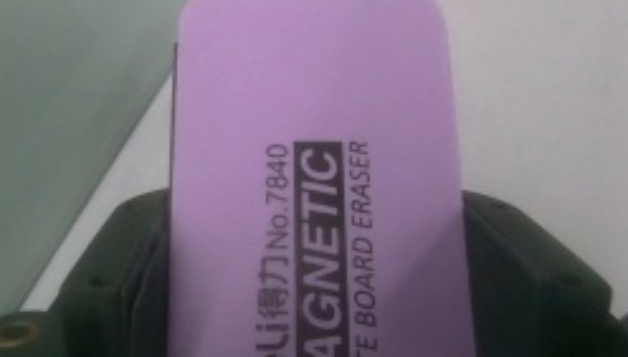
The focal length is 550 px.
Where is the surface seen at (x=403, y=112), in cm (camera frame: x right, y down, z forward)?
(1.4, -1.0, 8.8)

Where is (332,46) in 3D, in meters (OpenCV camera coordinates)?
(0.003, -0.021, 0.090)

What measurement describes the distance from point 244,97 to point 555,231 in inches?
3.71

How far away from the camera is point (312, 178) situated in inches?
3.30

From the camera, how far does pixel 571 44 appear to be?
0.164 metres

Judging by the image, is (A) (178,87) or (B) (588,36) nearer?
(A) (178,87)

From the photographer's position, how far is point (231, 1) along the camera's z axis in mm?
91

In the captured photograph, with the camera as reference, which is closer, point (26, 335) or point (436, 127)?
point (26, 335)

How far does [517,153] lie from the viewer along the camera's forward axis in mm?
150

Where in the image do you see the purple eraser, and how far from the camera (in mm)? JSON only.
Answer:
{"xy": [312, 274], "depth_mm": 80}

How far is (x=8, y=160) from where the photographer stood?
110 millimetres

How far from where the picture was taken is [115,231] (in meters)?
0.078

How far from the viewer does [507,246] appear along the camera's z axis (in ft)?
0.253

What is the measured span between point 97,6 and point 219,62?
0.051 metres

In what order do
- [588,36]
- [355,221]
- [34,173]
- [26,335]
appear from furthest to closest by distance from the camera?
1. [588,36]
2. [34,173]
3. [355,221]
4. [26,335]

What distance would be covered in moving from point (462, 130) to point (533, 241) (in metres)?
0.075

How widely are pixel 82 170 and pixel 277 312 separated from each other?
0.075 meters

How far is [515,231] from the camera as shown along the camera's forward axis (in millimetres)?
81
